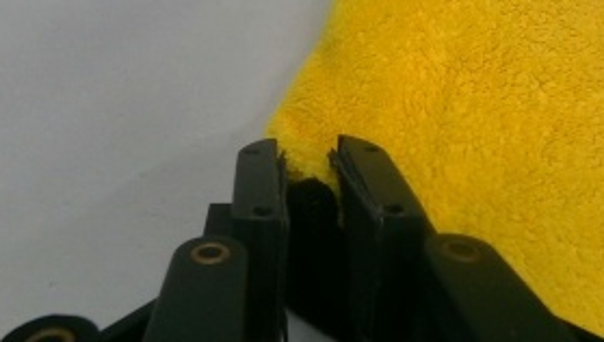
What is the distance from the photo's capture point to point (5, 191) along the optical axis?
0.370 feet

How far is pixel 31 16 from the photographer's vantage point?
13.1 cm

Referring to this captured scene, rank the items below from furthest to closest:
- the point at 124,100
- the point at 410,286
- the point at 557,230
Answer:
the point at 124,100 → the point at 557,230 → the point at 410,286

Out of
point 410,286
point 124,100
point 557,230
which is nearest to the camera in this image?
point 410,286

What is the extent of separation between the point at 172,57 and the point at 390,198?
8.3cm

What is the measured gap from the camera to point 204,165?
12.2 cm

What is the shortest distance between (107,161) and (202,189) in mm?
26

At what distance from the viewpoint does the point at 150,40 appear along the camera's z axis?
0.133m

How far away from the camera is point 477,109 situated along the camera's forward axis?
117 millimetres

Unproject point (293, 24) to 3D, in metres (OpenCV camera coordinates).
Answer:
(-0.003, -0.045, 0.142)

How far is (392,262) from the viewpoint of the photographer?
7.6cm

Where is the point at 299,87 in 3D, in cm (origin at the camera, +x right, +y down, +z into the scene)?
(-0.1, -2.1, 11.9)

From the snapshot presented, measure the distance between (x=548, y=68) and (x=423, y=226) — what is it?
0.253 ft

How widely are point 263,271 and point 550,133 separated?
81 mm

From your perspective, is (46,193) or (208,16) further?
(208,16)

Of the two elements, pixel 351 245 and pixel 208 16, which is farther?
pixel 208 16

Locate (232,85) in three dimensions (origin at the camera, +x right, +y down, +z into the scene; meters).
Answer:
(-0.020, -0.024, 0.132)

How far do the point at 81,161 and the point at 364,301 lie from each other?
0.268 ft

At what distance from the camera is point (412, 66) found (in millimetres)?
120

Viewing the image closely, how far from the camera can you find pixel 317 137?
0.107 m

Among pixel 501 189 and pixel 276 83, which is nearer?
pixel 501 189

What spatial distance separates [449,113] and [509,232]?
3.1 centimetres

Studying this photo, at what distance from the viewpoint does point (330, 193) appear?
3.87 inches
